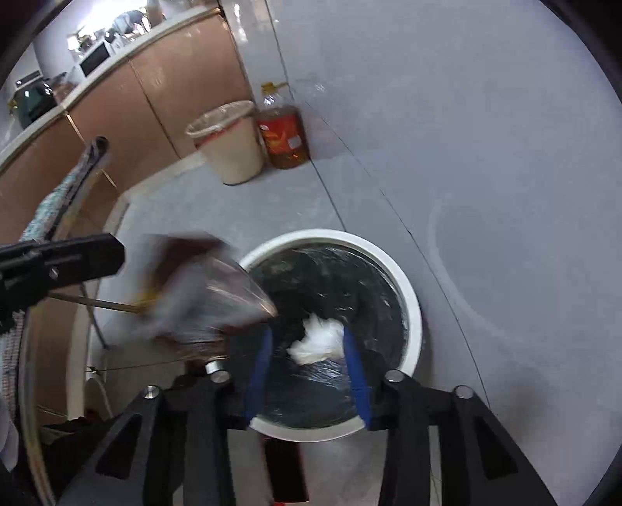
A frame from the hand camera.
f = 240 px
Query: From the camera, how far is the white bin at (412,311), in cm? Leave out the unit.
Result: 24.0
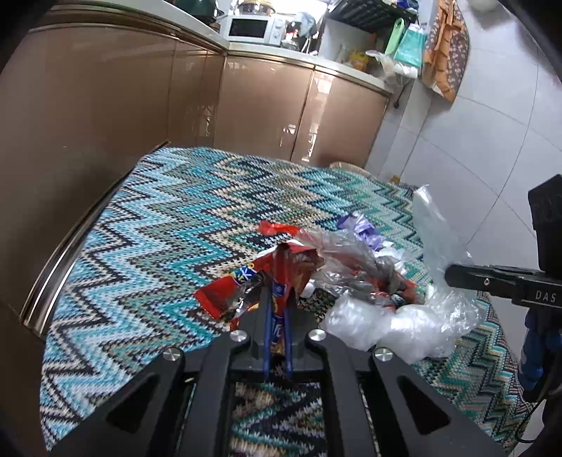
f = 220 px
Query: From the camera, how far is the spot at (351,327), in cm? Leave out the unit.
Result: 11.2
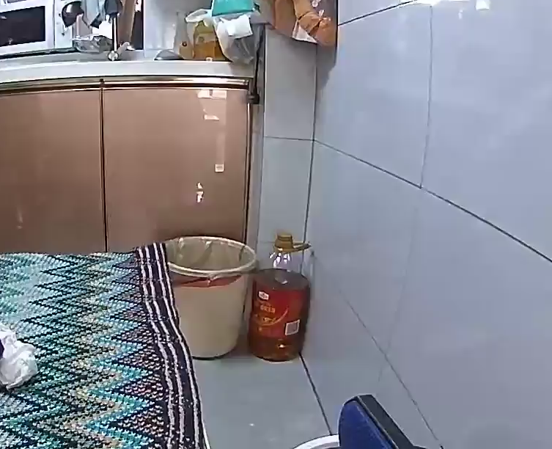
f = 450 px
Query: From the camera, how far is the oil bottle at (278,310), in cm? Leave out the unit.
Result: 120.4
